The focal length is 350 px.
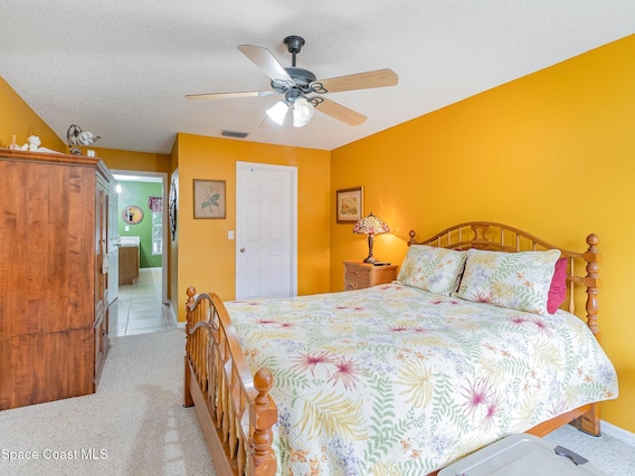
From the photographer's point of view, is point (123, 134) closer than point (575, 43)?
No

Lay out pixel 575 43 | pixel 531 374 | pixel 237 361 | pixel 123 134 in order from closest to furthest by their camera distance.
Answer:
pixel 237 361 < pixel 531 374 < pixel 575 43 < pixel 123 134

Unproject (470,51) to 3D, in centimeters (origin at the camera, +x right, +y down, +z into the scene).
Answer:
(102, -124, 233)

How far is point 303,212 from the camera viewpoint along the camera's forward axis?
16.9 feet

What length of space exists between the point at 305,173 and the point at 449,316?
346cm

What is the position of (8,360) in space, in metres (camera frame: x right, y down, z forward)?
(-2.20, 0.87, 2.43)

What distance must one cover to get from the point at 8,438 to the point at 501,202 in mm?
3861

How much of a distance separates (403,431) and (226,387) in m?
0.76

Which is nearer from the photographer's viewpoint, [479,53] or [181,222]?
[479,53]

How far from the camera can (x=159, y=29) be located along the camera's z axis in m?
2.06

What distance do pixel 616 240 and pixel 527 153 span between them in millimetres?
877

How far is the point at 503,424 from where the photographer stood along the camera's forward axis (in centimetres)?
163

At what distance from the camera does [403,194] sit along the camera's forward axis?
155 inches

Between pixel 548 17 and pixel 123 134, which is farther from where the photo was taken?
pixel 123 134

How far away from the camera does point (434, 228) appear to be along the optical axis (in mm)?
3545

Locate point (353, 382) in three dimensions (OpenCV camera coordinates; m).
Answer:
(0.14, 0.56, 1.34)

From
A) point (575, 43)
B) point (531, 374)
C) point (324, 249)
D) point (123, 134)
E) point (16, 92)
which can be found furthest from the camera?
point (324, 249)

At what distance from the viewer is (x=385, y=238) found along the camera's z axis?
427 cm

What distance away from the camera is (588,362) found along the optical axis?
207cm

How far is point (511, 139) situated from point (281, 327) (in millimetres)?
2395

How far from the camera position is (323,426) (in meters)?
1.24

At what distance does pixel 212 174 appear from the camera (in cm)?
445

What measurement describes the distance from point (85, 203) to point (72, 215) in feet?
0.41
